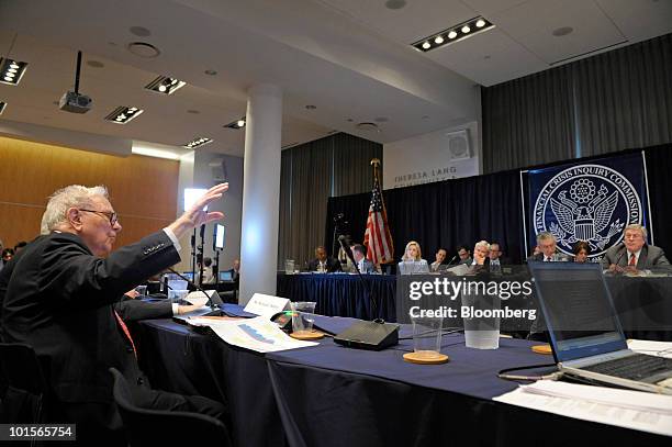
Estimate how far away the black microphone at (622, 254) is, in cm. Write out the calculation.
Edges: (623, 243), (623, 266)
Real span across the line of sight ≈ 22.2 cm
Apparent span = 266 − 243 = 23 px
Focal length ≈ 430 px
Distance from the camera = focal length × real span ÷ apparent span = 430 × 22.2 ÷ 23 = 415.0 cm
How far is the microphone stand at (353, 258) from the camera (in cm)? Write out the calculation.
Edges: (345, 235), (383, 322)
Real span across the line of sight ≈ 33.6 cm
Apparent span = √((383 − 345)² + (322 − 235)²) = 95 px
Distance from the camera = focal length × real span ÷ apparent span = 430 × 33.6 ÷ 95 = 152.1 cm
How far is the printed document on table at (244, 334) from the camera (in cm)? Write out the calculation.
Edges: (185, 320), (318, 343)
Real span across the line of sight ≈ 40.8 cm
Apparent span = √((318 − 185)² + (343 − 320)²) = 135 px
Distance from the camera = focal length × real span ÷ apparent span = 430 × 40.8 ÷ 135 = 130.0 cm
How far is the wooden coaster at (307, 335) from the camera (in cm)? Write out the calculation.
Edges: (290, 335), (325, 335)
Real span across the line of sight ≈ 11.0 cm
Apparent span = 325 − 290 = 35 px
Distance from the camera = focal length × real span ÷ apparent span = 430 × 11.0 ÷ 35 = 135.1 cm
